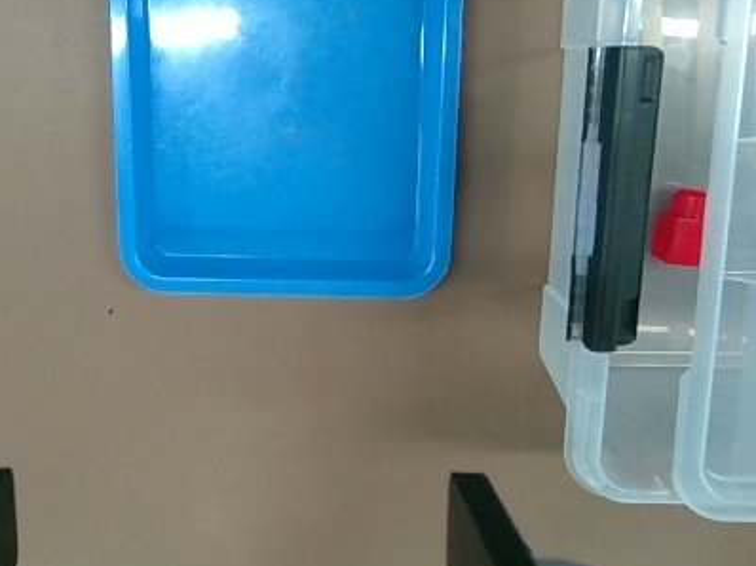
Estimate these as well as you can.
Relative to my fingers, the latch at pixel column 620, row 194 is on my right.
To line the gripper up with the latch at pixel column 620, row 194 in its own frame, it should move 206 millimetres to the right and 64 millimetres up.
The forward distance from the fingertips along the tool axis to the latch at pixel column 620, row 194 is 262 millimetres.
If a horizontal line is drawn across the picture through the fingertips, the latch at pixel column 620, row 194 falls above it.
